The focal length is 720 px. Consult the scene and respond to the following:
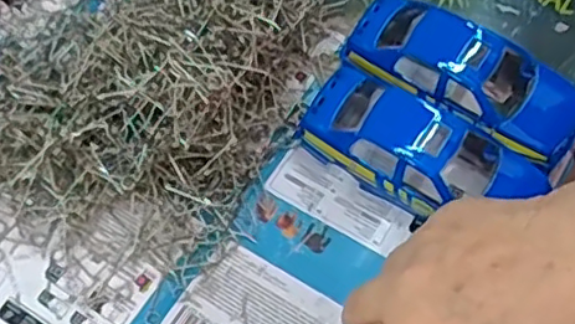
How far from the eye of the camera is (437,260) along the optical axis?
0.25 metres

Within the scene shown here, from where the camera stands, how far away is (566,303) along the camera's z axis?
22.3 cm

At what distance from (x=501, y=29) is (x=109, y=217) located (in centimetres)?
24.2

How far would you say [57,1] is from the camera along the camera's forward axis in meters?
0.44

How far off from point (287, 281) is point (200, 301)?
0.140 ft

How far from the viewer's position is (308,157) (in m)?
0.38

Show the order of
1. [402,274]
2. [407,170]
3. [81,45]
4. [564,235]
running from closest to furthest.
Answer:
[564,235]
[402,274]
[407,170]
[81,45]

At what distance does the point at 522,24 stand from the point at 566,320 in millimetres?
238

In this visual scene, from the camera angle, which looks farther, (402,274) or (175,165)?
(175,165)

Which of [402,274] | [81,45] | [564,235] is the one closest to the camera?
[564,235]

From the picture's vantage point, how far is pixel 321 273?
0.36m

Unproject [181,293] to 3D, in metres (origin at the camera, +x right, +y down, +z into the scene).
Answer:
(-0.051, 0.064, 0.353)

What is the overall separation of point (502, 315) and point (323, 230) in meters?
0.15

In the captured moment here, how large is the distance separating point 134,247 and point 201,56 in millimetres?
100

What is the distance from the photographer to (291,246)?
0.36 m

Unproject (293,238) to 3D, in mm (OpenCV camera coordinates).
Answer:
(3, 39, 366)

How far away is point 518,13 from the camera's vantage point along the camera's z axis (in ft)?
1.37

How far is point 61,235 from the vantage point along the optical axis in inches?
14.52

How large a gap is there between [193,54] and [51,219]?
0.11 m

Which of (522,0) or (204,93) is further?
(522,0)

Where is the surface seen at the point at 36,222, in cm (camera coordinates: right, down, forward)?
(-12.5, 3.1, 37.2)

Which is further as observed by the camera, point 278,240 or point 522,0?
point 522,0

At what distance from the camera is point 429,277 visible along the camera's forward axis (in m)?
0.25
